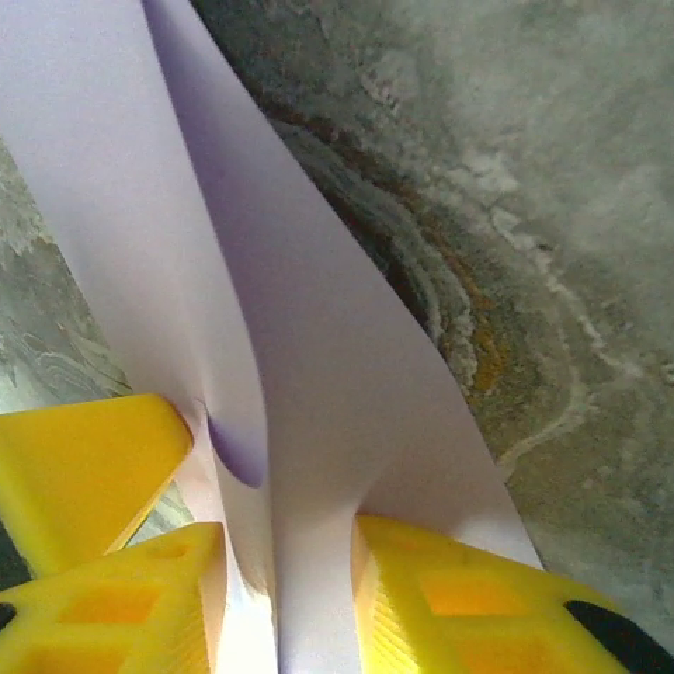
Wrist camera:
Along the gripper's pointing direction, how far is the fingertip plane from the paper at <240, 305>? 1.2 cm
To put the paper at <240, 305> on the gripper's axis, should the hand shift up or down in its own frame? up
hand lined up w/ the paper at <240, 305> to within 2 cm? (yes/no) no
